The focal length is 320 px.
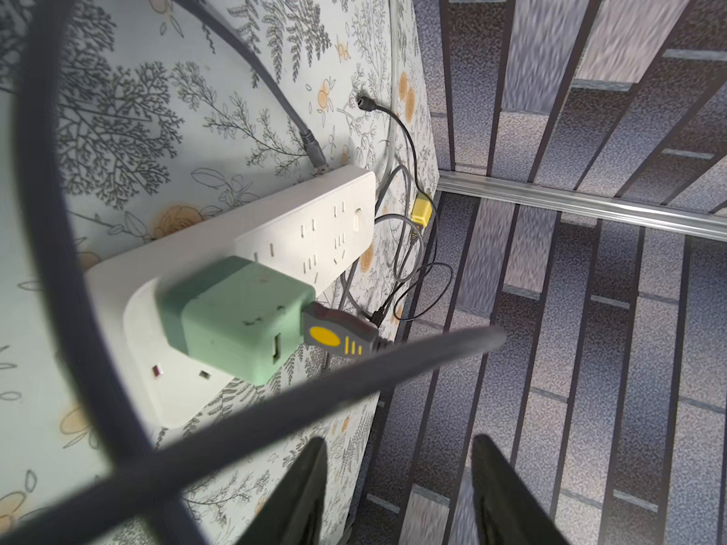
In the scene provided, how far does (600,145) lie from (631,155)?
0.06 metres

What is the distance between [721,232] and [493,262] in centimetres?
44.0

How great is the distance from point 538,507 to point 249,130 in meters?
0.20

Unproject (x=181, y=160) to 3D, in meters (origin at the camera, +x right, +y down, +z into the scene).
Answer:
(-0.084, -0.049, 0.158)

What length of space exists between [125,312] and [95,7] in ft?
0.32

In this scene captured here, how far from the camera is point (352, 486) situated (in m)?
0.60

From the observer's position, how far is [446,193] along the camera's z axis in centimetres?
77.4

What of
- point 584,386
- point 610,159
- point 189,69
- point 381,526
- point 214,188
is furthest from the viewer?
point 381,526

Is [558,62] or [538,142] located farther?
[538,142]

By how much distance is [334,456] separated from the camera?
1.527ft

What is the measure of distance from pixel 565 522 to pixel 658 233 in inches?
22.33

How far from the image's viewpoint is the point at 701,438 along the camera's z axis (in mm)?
511

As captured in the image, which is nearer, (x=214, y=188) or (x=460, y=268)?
(x=214, y=188)

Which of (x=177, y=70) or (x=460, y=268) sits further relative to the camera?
(x=460, y=268)

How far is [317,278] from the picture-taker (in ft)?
0.79

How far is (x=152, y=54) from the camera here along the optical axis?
0.449ft

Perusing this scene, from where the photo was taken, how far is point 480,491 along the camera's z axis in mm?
69

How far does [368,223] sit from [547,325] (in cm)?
52.2

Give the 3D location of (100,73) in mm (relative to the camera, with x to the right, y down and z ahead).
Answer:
(-93, -67, 123)

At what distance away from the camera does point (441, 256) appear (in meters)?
0.74

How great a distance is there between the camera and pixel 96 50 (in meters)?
0.12

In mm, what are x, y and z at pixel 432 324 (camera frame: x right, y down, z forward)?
(159, 109, 707)

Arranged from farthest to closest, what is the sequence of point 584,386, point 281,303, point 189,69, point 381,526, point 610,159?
1. point 381,526
2. point 584,386
3. point 610,159
4. point 189,69
5. point 281,303
